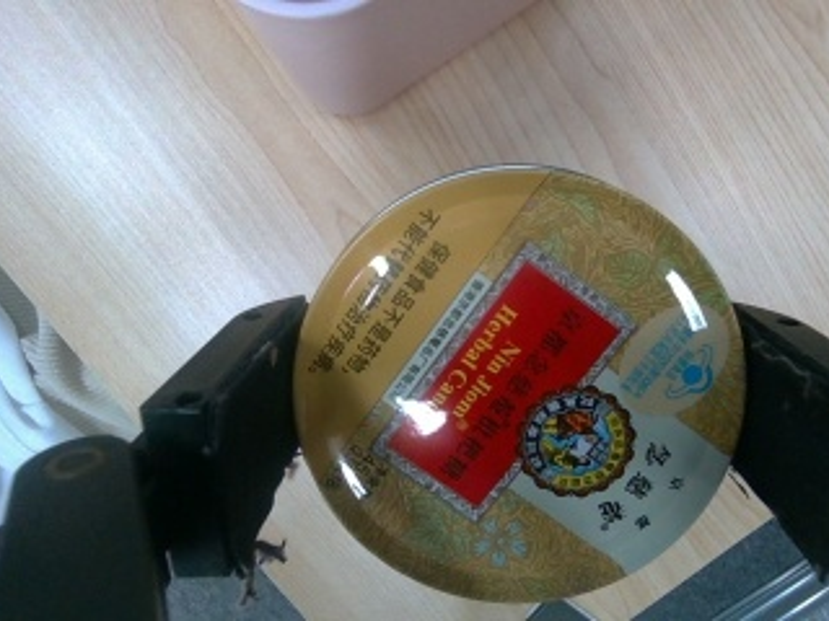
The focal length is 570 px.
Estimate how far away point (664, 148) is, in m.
0.252
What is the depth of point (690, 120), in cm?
25.1
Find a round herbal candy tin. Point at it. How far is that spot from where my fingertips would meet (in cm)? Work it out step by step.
Where the fingertips would meet: pixel (497, 342), depth: about 11.2 cm
Round herbal candy tin: pixel (519, 381), depth: about 8.1 cm
Ahead = object depth - fingertip depth = 8.1 - 11.2 = -3.1 cm
Right of the fingertips: about 0.1 cm
Down from the fingertips: about 0.4 cm
Straight-line distance = sqrt(ahead^2 + right^2 + down^2) = sqrt((-3.1)^2 + 0.1^2 + 0.4^2) = 3.1 cm
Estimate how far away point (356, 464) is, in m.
0.084
